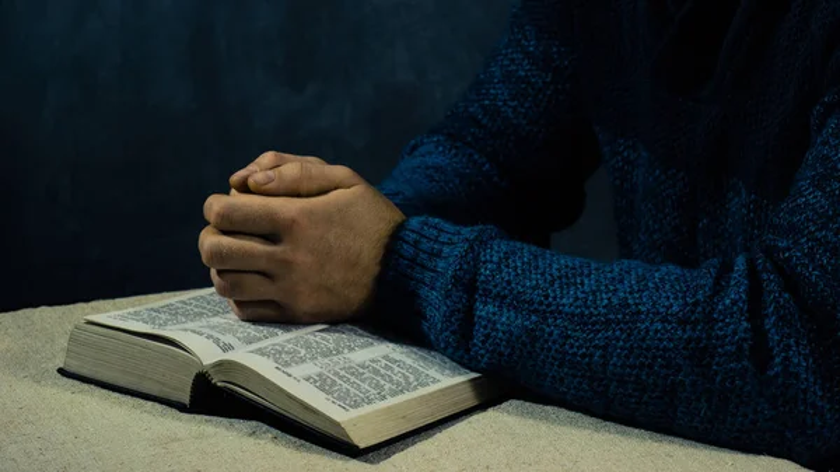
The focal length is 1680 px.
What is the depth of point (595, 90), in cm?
117.8
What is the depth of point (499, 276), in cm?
92.0
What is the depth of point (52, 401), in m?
0.915
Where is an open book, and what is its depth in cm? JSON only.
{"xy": [273, 369], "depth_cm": 87.4}
